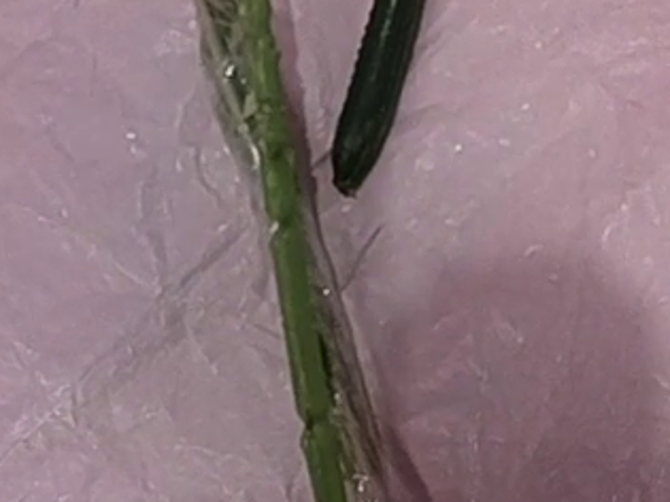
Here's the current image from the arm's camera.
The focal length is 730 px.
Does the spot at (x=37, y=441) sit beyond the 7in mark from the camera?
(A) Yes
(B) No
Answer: B
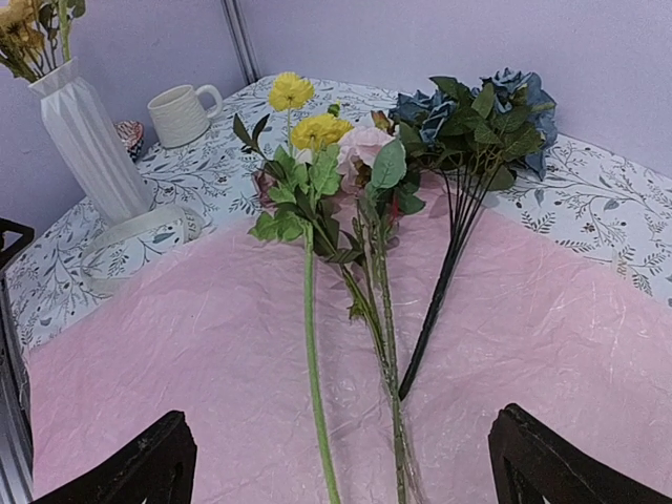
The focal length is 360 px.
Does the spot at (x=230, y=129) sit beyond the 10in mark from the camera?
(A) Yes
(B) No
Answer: A
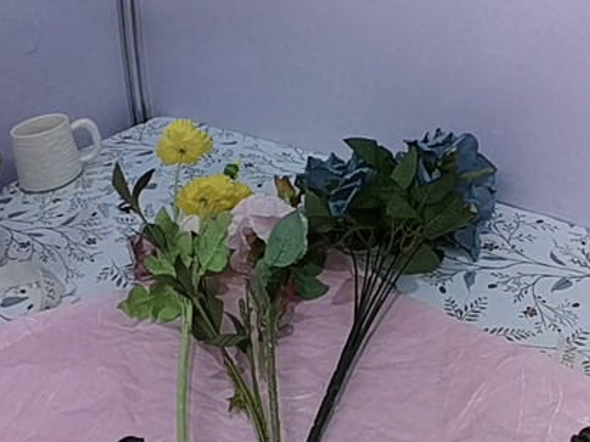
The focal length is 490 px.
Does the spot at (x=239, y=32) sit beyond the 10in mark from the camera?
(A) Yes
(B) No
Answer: A
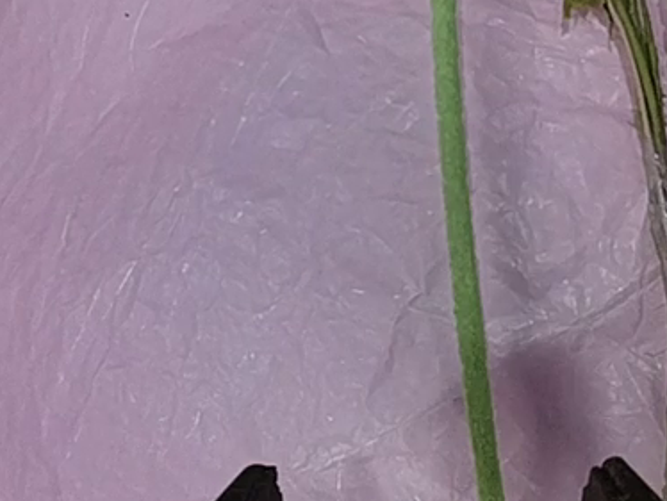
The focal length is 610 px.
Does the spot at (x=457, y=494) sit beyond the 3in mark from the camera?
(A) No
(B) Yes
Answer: B
